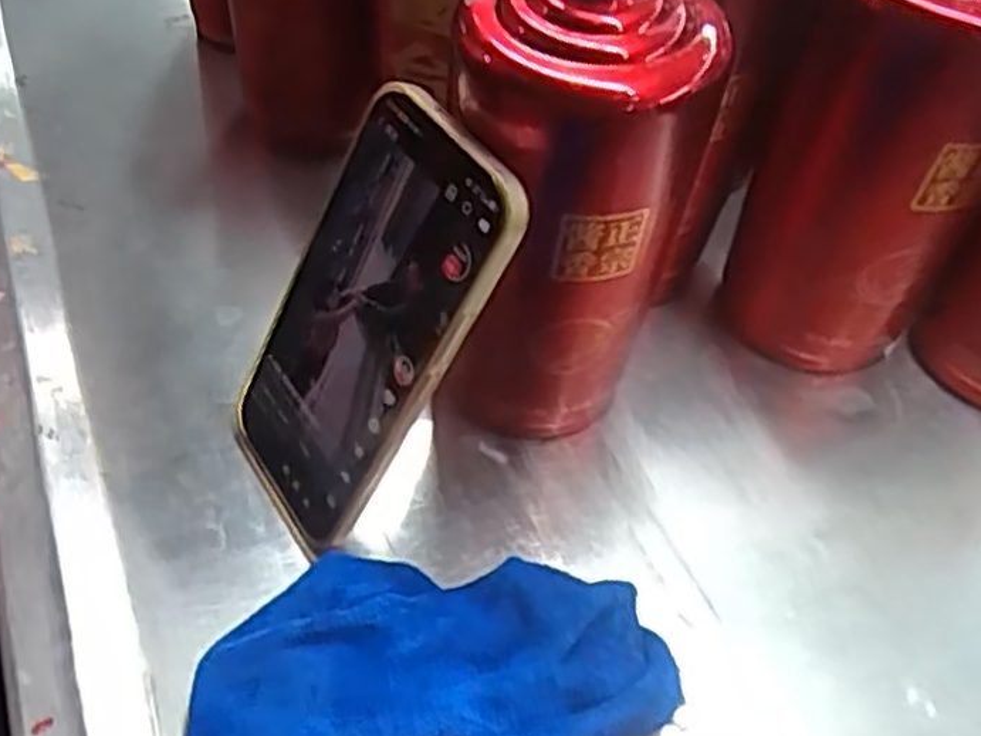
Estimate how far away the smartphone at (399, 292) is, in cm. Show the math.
Edges: (466, 131), (287, 526)
Physical size across the line of sight ≈ 15.2 cm
Size in pixels = √((466 − 287)² + (526 − 131)²) = 434 px
Focal length ≈ 960 px
Depth = focal length × physical size / size in pixels = 960 × 15.2 / 434 = 33.6 cm
